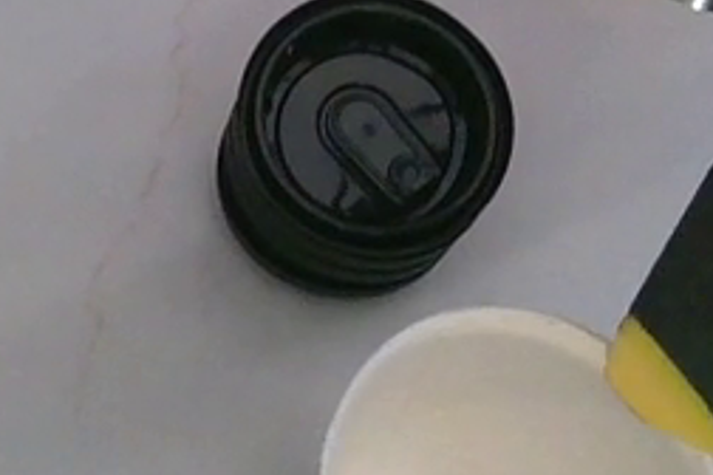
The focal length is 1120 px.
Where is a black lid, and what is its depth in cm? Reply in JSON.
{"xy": [369, 128], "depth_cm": 37.6}
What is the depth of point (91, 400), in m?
0.354
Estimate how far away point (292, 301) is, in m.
0.388
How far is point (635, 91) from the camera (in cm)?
47.4
